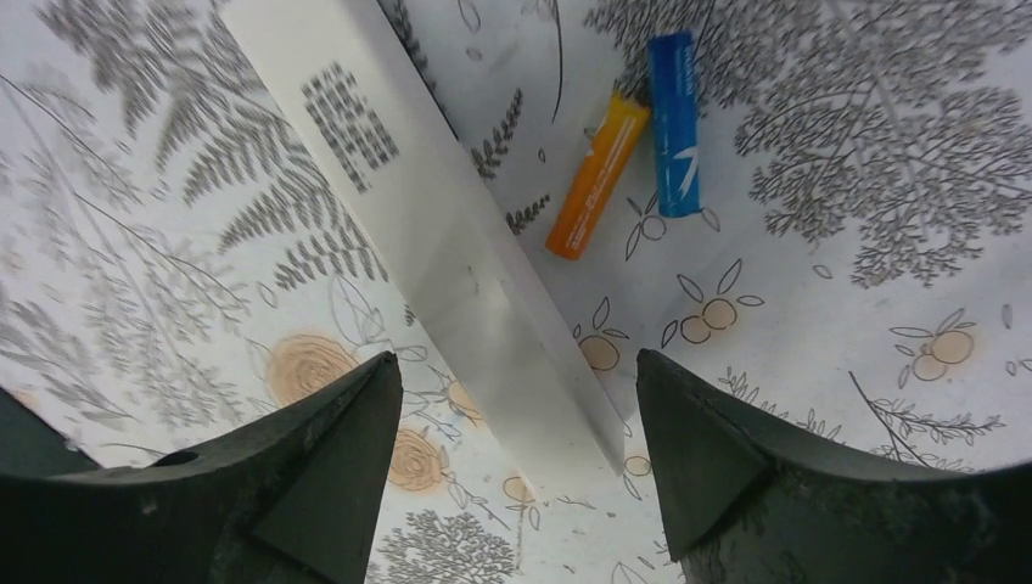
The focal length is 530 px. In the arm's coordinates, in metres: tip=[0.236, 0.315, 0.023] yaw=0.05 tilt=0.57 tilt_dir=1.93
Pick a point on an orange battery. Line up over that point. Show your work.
Orange battery: at (596, 175)
Spot straight below the gripper: (518, 362)
Offset right in the picture: about 0.020 m
Offset up in the picture: about 0.051 m
Picture right, in the arm's axes = (cos(yaw), sin(yaw)) = (cos(0.05), sin(0.05)) = (0.999, 0.050)
Picture up, in the arm's axes = (-sin(yaw), cos(yaw)) = (-0.050, 0.999)
Move = offset right * picture right + offset up * picture up = 0.020 * (0.999, 0.050) + 0.051 * (-0.050, 0.999) = (0.017, 0.052) m
Target = tip + move = (0.236, 0.315) + (0.017, 0.052) = (0.253, 0.367) m
Distance to move = sqrt(0.017^2 + 0.052^2) = 0.055 m
Lined up to begin with (within 0.02 m)? 0.055 >= 0.02, so no
